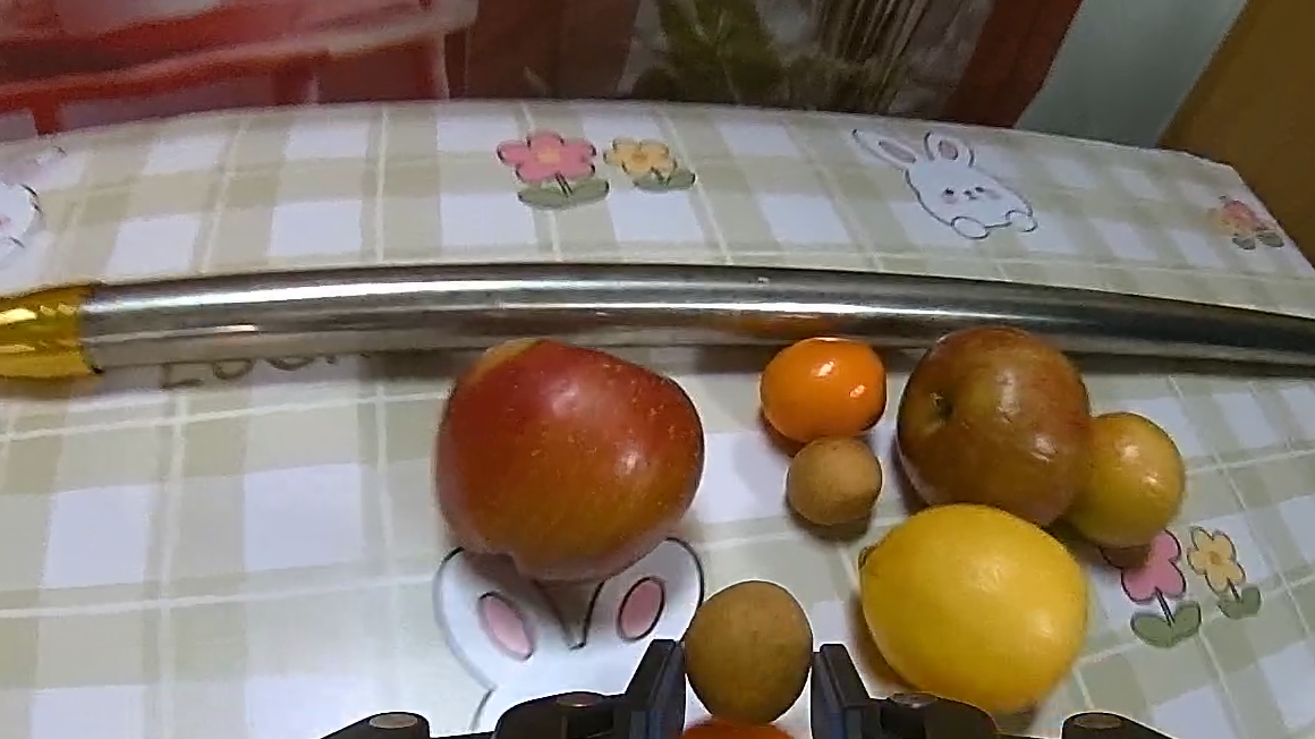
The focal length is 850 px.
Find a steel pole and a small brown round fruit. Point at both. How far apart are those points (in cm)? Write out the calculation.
Steel pole: pixel (646, 307), depth ≈ 25.6 cm
Small brown round fruit: pixel (748, 653), depth ≈ 13.8 cm
Gap across the image ≈ 8.4 cm
Depth gap = 25.6 − 13.8 = 11.8 cm
Distance = √(gap across the image² + depth gap²) = √(8.4² + 11.8²) = 14.5 cm
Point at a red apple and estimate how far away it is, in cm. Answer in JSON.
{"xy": [567, 460], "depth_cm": 18.5}
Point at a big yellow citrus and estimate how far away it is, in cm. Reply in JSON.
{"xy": [975, 608], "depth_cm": 19.7}
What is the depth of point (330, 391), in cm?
23.2
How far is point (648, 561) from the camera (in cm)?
23.0
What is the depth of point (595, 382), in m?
0.19
